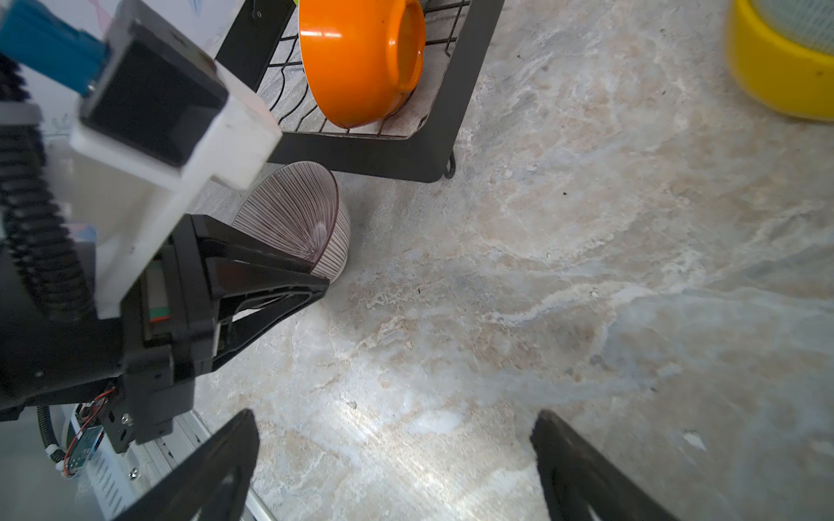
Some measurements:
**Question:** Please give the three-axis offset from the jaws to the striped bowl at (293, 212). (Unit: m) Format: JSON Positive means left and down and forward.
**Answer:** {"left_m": 0.093, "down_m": -0.009, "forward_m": 0.182}

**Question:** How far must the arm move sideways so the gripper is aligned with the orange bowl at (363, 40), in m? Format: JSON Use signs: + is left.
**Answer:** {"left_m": 0.026}

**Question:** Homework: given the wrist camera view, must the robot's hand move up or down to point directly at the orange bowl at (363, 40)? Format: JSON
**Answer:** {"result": "up"}

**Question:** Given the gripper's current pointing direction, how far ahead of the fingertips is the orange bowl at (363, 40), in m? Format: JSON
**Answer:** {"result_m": 0.180}

